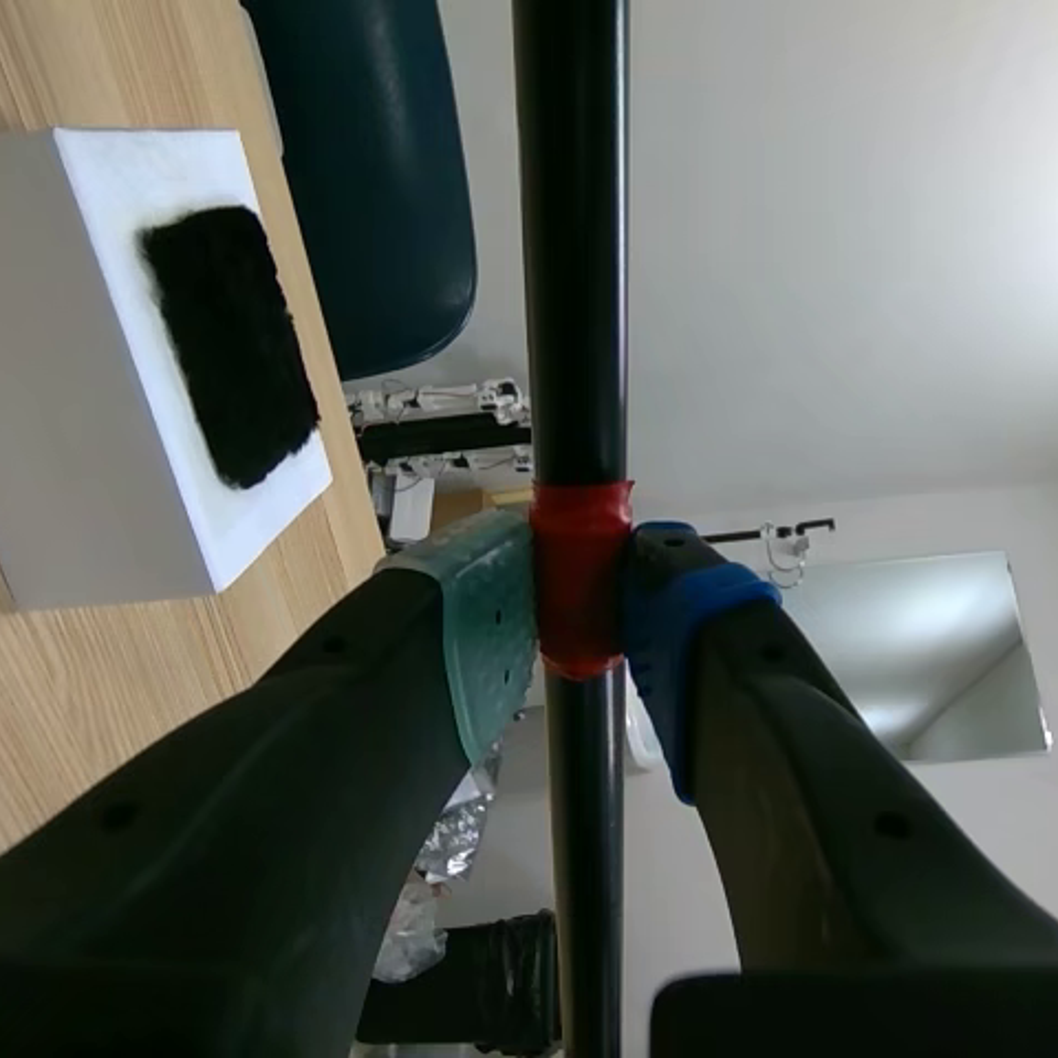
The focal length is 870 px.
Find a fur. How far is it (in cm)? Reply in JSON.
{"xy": [228, 342], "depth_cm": 30.0}
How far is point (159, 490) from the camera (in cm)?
29.1
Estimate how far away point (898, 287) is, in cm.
180.7
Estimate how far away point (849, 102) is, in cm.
138.1
